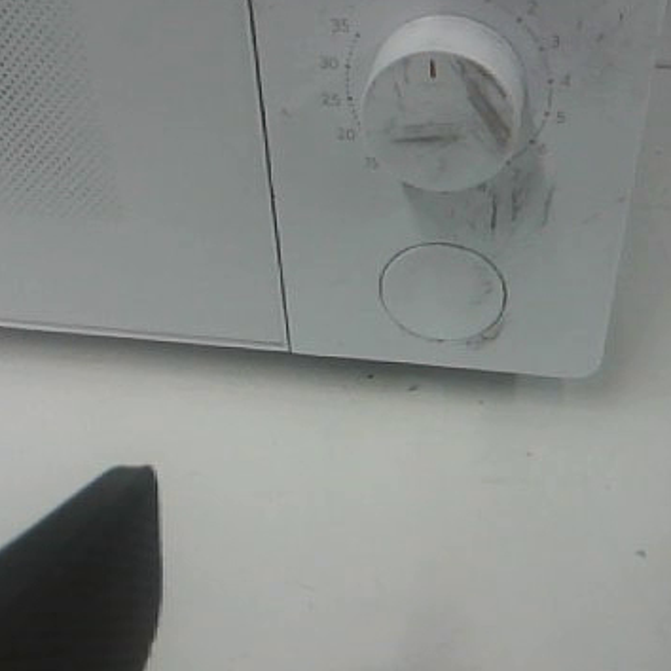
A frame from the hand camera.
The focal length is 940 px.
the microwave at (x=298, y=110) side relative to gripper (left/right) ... Left
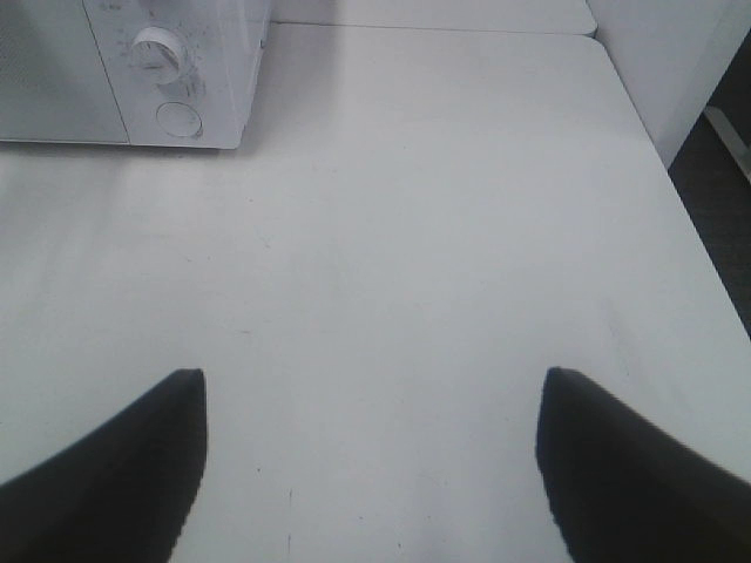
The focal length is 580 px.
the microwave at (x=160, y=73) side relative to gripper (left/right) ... Left
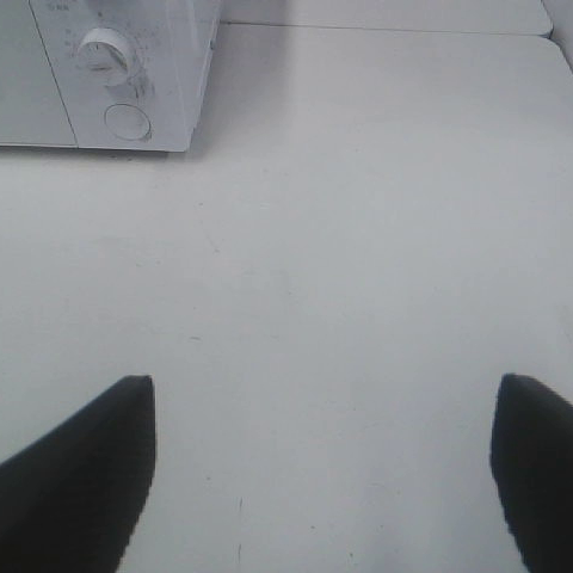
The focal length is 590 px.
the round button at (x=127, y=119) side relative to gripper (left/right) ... Left
